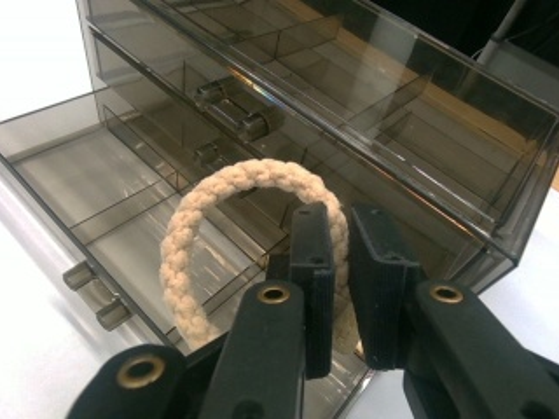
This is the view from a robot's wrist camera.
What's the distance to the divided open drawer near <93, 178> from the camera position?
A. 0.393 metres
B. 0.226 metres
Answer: B
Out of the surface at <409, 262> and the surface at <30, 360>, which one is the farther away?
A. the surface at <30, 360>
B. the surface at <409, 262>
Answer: A
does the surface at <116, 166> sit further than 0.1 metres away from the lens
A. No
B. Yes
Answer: B
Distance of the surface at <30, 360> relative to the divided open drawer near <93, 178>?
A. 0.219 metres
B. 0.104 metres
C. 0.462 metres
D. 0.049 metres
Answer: B
